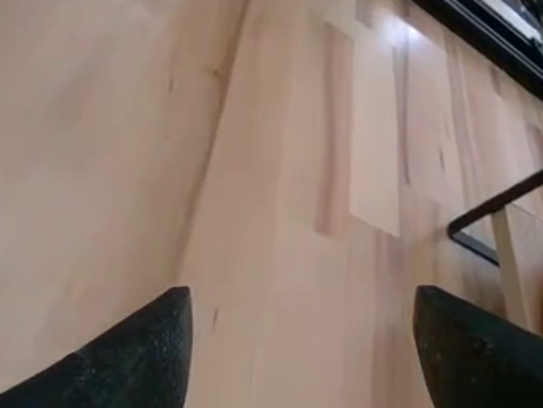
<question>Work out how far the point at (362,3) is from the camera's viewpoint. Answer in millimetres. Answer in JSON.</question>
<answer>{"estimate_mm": 449}</answer>
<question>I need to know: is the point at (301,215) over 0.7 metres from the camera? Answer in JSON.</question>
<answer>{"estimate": false}</answer>
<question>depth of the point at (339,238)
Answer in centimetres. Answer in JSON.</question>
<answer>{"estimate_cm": 29.2}</answer>
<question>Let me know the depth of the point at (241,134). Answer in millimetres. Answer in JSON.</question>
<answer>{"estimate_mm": 287}</answer>
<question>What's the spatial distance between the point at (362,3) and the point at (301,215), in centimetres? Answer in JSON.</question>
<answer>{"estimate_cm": 25.2}</answer>
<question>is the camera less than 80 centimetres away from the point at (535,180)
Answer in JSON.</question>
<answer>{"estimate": true}</answer>
